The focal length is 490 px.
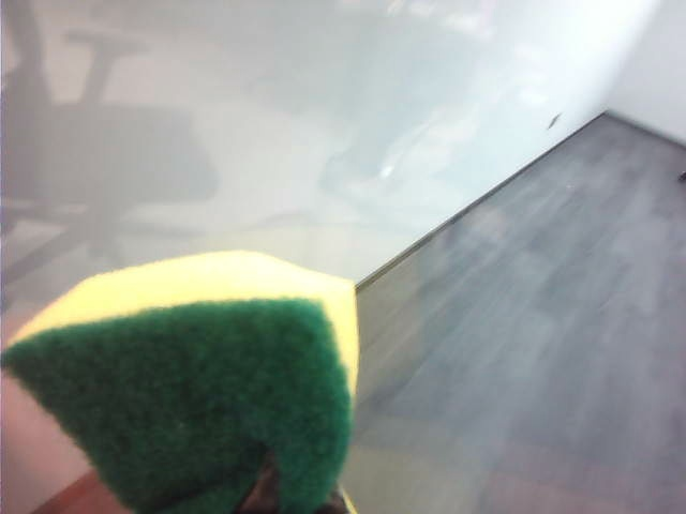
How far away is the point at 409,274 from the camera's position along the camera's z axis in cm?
203.5

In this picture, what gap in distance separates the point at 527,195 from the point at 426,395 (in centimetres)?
204.3

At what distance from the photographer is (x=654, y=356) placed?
79.84 inches

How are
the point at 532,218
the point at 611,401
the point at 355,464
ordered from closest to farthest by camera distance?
1. the point at 355,464
2. the point at 611,401
3. the point at 532,218

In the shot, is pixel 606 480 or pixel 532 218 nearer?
pixel 606 480

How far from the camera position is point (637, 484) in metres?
1.443

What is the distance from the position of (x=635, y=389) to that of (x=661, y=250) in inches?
60.41

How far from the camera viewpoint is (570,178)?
11.936ft

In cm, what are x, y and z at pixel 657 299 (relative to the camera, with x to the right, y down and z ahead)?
(153.8, 21.8, 244.2)

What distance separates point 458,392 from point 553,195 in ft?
7.078

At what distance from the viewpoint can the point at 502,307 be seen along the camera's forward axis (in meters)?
2.017

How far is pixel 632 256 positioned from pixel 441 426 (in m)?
1.989

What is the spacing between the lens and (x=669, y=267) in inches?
110.19

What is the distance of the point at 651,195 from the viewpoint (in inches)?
149.96

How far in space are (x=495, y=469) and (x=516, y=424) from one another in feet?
0.675

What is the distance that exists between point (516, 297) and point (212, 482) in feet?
7.092

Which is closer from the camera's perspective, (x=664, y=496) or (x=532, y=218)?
(x=664, y=496)

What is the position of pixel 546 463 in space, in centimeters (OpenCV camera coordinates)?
(57.0, 60.1, 141.8)

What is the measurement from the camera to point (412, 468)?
4.201 feet

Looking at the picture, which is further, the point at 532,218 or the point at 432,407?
the point at 532,218

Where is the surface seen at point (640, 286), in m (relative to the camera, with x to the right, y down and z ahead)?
(1.495, 0.159, 2.515)

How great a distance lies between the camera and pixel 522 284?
2.217m

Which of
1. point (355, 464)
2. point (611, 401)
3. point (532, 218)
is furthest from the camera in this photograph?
point (532, 218)
